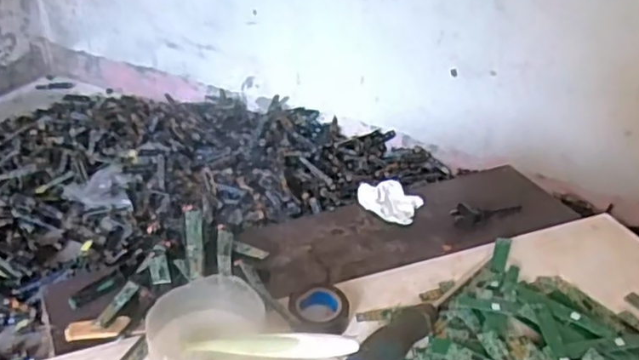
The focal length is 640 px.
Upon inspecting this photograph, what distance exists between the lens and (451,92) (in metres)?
1.356

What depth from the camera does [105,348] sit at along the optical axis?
1.668 ft

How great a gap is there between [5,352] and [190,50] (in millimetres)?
852

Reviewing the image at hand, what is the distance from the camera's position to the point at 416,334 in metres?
0.515

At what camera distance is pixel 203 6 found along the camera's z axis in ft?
5.025

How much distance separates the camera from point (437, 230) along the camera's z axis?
26.70 inches

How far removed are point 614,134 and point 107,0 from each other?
49.05 inches

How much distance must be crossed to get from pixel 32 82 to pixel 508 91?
50.53 inches

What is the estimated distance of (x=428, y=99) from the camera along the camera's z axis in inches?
54.86

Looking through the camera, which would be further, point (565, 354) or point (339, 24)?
point (339, 24)

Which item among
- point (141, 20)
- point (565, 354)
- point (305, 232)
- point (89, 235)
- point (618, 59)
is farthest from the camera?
point (141, 20)

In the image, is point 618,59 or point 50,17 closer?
point 618,59

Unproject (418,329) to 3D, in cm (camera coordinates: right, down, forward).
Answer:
(8.0, 12.1, 51.7)

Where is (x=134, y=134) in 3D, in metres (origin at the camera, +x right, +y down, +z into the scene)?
(-0.440, -0.109, 1.522)

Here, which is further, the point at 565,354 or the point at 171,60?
the point at 171,60

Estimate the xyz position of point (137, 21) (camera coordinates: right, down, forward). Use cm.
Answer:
(-46.6, -40.5, 163.9)

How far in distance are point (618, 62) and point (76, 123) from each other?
1219mm

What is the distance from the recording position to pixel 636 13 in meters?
1.120

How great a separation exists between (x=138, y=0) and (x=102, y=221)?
0.603 meters

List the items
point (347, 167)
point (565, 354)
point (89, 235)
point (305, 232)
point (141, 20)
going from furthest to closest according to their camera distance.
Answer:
1. point (141, 20)
2. point (347, 167)
3. point (89, 235)
4. point (305, 232)
5. point (565, 354)

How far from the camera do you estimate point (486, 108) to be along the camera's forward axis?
1.333 m

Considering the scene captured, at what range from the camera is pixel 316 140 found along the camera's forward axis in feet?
4.880

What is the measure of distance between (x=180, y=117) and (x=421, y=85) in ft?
1.968
